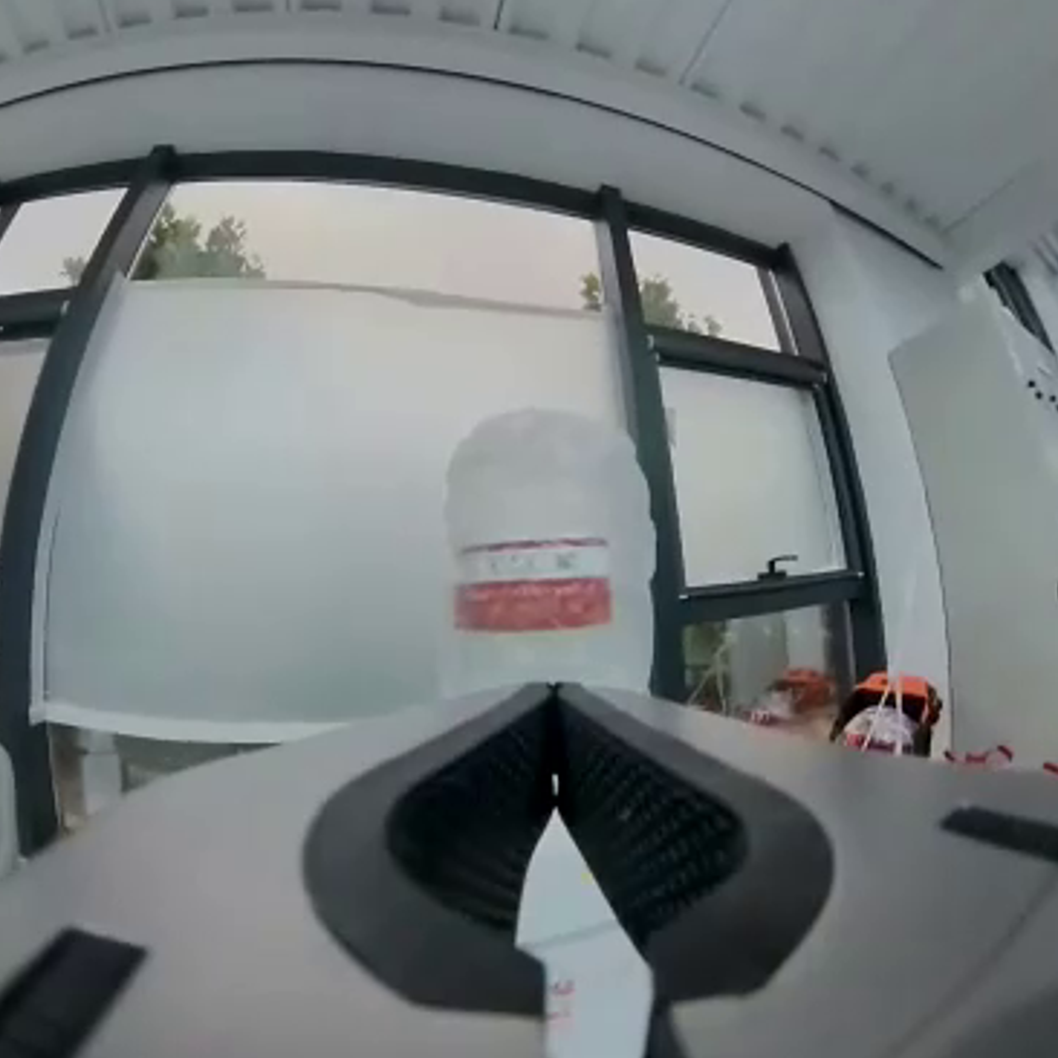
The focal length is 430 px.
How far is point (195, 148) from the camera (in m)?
1.088
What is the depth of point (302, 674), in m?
0.901
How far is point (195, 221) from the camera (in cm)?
112.1
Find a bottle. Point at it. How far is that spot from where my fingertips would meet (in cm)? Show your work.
Where the fingertips would meet: pixel (574, 677), depth ≈ 11.0 cm
Bottle: pixel (550, 527), depth ≈ 48.3 cm
Forward = object depth - fingertip depth = 48.3 - 11.0 = 37.3 cm
Right of the fingertips ≈ -0.2 cm
Down from the fingertips ≈ 0.4 cm
Total distance = √(forward² + right² + down²) = √(37.3² + (-0.2)² + 0.4²) = 37.3 cm
